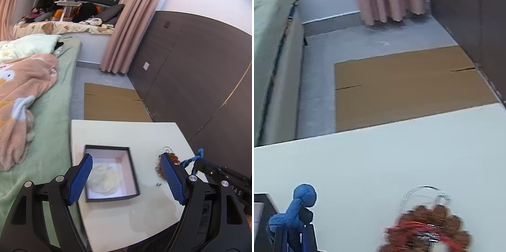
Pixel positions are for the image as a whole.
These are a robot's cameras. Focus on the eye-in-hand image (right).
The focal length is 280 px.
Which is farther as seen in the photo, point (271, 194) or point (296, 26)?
point (296, 26)

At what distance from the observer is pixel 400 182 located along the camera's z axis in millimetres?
327

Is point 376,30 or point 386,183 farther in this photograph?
point 376,30

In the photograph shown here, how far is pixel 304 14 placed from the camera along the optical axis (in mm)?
1694

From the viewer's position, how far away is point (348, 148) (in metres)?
0.375

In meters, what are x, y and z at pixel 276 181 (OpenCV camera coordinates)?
(-0.133, 0.072, 0.344)

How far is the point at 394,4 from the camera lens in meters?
1.595

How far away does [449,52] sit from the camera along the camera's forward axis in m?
1.412

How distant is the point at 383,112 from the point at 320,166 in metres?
0.785

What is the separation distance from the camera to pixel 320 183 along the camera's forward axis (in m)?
0.337

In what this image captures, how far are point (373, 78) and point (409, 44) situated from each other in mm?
373

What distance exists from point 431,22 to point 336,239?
1679 mm

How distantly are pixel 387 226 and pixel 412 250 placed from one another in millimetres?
49

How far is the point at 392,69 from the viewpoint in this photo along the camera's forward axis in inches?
53.22

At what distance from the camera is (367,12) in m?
1.608

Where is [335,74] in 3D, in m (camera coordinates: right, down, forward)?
(-0.210, -0.255, 1.380)

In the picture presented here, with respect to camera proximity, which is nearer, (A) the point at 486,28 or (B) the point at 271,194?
(B) the point at 271,194
